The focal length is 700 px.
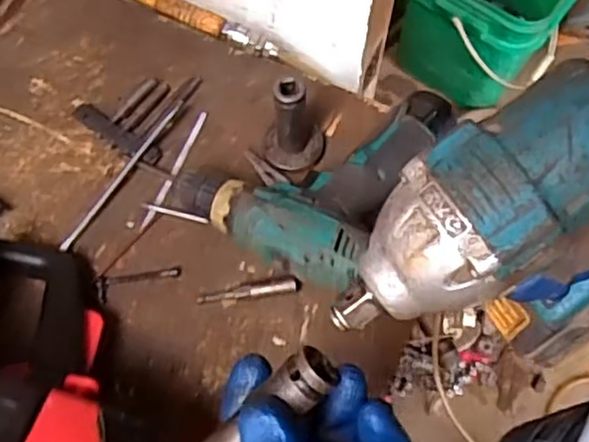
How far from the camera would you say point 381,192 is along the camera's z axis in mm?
550

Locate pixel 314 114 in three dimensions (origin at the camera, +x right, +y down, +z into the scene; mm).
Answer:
(19, -96, 623)

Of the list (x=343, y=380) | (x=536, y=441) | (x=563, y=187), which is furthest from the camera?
(x=536, y=441)

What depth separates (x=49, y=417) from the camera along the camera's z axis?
0.406 m

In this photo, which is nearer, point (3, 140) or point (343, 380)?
point (343, 380)

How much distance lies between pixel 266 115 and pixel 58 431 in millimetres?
334

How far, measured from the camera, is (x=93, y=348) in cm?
53.1

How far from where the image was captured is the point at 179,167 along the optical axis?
24.10 inches

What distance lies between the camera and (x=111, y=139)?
622 mm

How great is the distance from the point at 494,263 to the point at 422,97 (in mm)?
343

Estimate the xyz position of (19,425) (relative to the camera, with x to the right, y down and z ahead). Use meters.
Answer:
(-0.152, 0.113, 0.397)

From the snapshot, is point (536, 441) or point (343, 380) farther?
point (536, 441)

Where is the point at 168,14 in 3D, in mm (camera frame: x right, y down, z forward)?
(-121, -200, 667)

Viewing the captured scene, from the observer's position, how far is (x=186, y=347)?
551 millimetres

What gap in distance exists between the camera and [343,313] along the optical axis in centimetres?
28.6

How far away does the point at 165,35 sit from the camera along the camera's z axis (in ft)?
2.268

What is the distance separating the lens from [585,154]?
0.246 metres

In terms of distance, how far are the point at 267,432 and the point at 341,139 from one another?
38.6 cm

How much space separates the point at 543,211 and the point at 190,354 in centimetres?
36.3

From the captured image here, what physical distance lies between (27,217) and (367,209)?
0.935ft

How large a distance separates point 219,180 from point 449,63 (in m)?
1.015

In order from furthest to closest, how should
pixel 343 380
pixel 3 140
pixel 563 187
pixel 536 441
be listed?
pixel 3 140, pixel 536 441, pixel 343 380, pixel 563 187
